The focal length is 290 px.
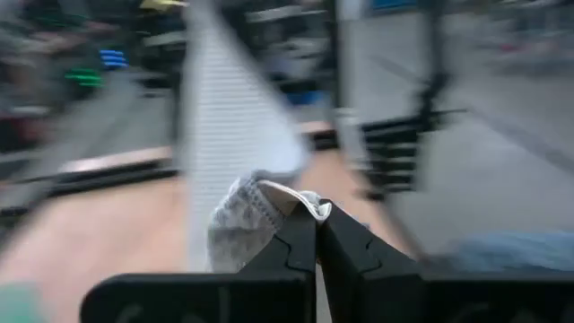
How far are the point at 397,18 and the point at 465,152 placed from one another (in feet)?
8.67

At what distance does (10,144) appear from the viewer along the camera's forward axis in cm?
295.2

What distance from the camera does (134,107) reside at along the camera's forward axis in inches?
148.63

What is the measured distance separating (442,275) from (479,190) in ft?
6.93

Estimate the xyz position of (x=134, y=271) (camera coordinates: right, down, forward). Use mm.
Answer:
(-262, 182, 488)

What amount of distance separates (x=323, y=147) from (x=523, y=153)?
2036mm

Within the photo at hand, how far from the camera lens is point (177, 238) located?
536mm

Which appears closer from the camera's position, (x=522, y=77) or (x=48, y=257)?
(x=48, y=257)

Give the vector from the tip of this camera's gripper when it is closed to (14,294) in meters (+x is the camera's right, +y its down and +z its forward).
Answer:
(-0.381, 0.158, 0.280)

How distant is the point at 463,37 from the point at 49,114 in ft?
17.48

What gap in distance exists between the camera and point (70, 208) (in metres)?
0.65

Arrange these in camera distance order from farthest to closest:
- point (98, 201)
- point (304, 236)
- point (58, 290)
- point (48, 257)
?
point (98, 201), point (48, 257), point (58, 290), point (304, 236)

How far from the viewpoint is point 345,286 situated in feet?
0.23

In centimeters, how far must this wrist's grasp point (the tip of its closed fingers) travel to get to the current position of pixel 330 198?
48.1

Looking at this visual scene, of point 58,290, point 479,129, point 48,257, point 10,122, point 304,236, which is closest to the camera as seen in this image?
point 304,236

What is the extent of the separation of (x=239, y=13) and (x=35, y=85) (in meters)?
4.33

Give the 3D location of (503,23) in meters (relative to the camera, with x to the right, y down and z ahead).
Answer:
(2.570, -1.682, 3.442)

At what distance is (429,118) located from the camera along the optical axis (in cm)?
73.6

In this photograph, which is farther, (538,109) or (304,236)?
(538,109)

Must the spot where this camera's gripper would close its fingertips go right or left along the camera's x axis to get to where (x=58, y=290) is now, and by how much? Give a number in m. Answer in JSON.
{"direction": "left", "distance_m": 0.383}

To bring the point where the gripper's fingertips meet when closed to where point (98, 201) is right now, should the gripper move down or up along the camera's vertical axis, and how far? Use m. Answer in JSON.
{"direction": "down", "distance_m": 0.067}

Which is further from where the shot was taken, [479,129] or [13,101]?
[13,101]

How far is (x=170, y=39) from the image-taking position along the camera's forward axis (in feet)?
1.10

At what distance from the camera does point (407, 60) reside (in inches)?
118.34

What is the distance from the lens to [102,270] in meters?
0.49

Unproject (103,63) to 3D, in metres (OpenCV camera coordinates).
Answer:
(-2.418, -1.310, 3.738)

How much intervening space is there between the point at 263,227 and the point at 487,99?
3.28 m
